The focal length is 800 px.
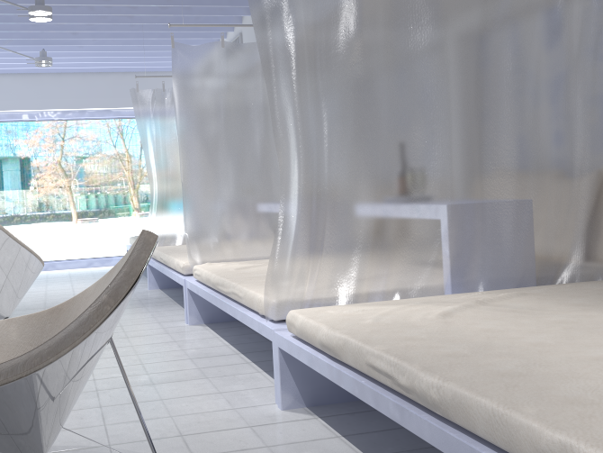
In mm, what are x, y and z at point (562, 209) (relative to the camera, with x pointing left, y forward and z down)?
(-1147, 3557, -76)

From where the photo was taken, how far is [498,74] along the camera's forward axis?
11.3 feet

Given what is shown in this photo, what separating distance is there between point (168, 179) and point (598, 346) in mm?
5745

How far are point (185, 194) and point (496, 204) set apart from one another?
240 cm

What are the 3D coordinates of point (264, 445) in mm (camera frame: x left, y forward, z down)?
(126, 2687, 730)

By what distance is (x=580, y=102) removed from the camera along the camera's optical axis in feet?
11.6

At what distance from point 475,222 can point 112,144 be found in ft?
29.7

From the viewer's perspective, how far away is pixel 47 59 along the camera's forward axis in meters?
7.68

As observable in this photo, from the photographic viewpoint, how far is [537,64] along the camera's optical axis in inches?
136

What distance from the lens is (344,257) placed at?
127 inches

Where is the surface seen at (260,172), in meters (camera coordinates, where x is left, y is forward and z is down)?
(0.28, 5.38, -0.37)

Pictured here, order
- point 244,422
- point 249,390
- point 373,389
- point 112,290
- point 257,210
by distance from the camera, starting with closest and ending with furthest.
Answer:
1. point 112,290
2. point 373,389
3. point 244,422
4. point 249,390
5. point 257,210

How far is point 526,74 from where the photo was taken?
3.42m

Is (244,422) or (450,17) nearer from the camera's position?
(244,422)

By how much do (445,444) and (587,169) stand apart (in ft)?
6.95

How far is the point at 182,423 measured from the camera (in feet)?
9.77

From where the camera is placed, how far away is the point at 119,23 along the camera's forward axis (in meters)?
7.21

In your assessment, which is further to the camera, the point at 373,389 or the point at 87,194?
the point at 87,194

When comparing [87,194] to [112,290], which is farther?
[87,194]

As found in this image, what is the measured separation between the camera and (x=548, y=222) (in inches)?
137

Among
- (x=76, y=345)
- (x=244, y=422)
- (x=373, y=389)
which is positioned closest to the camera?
(x=76, y=345)

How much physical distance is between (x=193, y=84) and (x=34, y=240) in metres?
7.03

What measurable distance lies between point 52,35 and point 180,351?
456cm
